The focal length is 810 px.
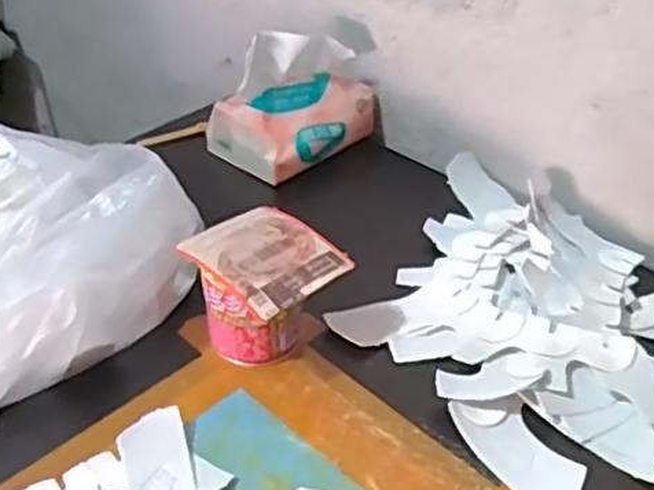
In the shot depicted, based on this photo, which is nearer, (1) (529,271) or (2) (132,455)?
(2) (132,455)

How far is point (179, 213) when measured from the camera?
56.9cm

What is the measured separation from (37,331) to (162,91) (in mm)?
632

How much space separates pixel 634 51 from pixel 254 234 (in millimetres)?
294

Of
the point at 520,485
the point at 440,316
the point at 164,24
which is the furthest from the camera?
the point at 164,24

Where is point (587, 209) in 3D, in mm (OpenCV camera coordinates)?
(207, -28, 645)

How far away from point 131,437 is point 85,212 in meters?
0.17

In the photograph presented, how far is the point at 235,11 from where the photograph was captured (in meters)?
0.87

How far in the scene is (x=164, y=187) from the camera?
568 mm

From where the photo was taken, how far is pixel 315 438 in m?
0.49

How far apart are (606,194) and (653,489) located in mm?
252

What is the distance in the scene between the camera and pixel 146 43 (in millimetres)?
1060

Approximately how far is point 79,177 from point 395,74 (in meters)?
0.30

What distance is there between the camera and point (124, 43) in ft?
3.62

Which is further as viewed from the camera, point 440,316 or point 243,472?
point 440,316

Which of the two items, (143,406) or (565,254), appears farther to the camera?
(565,254)

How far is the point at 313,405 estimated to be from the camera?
0.52 metres

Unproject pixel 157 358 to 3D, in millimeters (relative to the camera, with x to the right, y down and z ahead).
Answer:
(-118, 80, 570)

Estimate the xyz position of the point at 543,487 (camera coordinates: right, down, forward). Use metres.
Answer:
(0.124, 0.140, 0.460)

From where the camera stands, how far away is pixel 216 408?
1.685ft

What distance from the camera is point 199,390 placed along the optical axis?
523 mm

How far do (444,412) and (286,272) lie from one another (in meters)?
0.13

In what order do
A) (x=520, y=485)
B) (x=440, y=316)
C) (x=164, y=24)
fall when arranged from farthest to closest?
(x=164, y=24)
(x=440, y=316)
(x=520, y=485)
